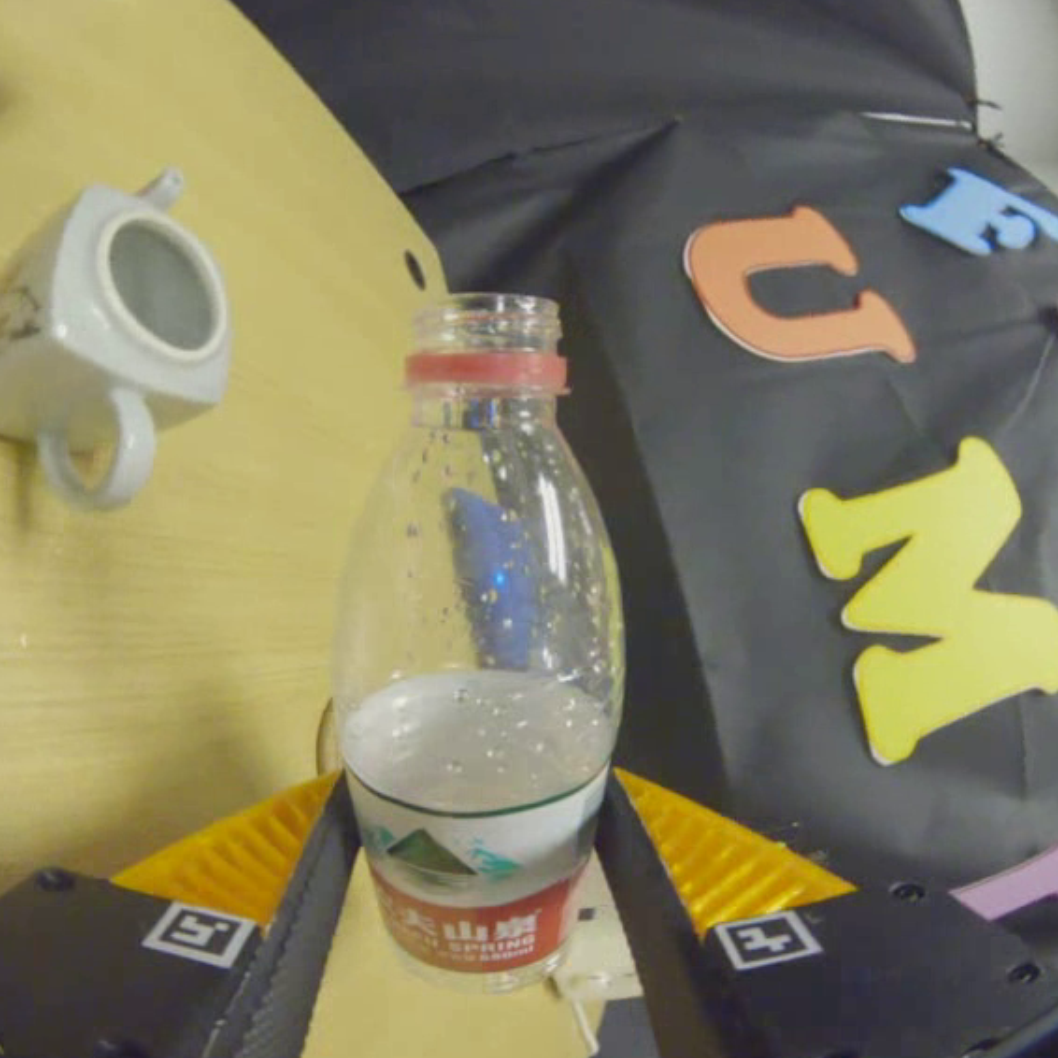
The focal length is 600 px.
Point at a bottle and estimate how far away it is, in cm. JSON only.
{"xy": [477, 630], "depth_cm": 9.8}
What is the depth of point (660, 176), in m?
0.854
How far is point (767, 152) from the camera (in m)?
0.836
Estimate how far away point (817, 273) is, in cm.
72.0
